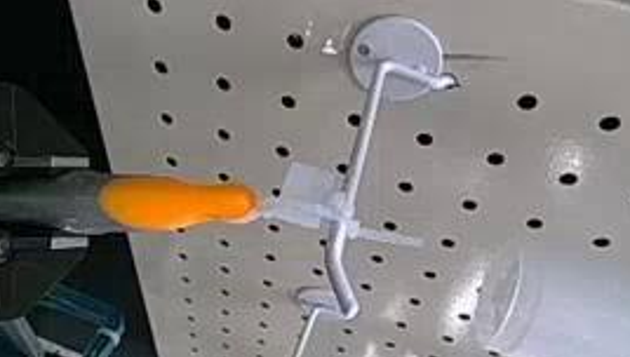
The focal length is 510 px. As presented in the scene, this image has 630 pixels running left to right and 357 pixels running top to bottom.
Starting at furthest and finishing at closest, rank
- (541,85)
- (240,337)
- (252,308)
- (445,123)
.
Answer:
(240,337) → (252,308) → (445,123) → (541,85)

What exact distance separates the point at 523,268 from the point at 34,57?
0.846 feet

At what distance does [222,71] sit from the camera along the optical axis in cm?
21.3

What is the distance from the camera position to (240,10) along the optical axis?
0.19m

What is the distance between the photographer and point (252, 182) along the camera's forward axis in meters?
0.26

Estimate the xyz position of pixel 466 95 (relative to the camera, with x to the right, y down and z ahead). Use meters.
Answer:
(0.055, -0.030, 0.189)

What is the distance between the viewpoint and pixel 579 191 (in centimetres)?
20.4

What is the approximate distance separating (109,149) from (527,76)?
205 mm

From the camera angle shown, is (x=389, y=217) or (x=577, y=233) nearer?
(x=577, y=233)

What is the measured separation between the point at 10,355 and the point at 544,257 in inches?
20.09

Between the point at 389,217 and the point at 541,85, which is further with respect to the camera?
the point at 389,217

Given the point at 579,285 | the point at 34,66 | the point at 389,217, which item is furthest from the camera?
the point at 34,66

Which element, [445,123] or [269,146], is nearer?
[445,123]

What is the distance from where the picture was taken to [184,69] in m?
0.22

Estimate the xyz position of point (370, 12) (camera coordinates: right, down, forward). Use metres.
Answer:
(0.019, -0.056, 0.177)

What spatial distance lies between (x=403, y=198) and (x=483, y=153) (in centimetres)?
4.4

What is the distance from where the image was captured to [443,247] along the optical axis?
25.2 centimetres

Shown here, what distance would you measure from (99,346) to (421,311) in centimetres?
23.3

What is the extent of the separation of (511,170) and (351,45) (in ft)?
0.27

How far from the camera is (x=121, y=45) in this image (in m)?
0.22

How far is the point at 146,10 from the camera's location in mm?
202

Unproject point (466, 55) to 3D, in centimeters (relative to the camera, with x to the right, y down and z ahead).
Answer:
(5.1, -4.2, 17.8)

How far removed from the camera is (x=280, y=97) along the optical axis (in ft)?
0.70
